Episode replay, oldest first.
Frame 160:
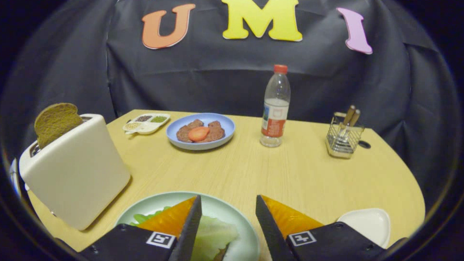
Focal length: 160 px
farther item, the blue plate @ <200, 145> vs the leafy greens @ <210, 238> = blue plate
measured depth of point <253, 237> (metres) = 0.15
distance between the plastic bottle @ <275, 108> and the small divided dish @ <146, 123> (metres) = 0.47
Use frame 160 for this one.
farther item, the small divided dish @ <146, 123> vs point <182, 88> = point <182, 88>
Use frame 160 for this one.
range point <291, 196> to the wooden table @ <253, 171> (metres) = 0.11
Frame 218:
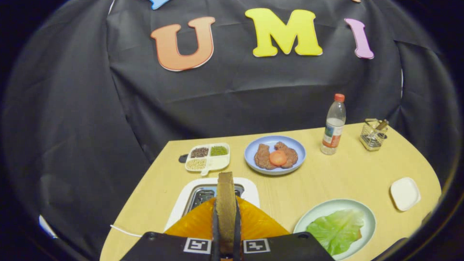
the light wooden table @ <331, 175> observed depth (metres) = 0.38
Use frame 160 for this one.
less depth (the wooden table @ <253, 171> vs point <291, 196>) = point <291, 196>
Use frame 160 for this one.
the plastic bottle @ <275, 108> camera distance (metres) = 0.36
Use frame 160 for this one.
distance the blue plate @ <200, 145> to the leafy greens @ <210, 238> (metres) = 0.26
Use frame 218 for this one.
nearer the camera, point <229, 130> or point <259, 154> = point <259, 154>
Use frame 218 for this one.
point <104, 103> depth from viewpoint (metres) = 0.56
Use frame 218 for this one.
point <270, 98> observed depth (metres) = 0.73
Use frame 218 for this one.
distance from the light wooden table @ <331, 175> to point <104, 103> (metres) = 1.00
